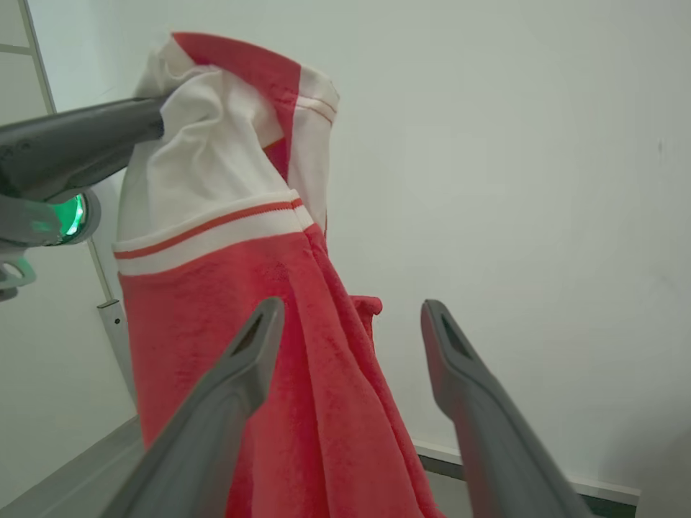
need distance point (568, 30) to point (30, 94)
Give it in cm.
99.8 centimeters
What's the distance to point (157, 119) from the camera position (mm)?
151 millimeters
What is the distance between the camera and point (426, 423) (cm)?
66.6 centimeters
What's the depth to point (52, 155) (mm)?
120 millimeters
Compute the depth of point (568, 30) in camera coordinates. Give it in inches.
16.0 inches
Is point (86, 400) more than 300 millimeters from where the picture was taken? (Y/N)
Y
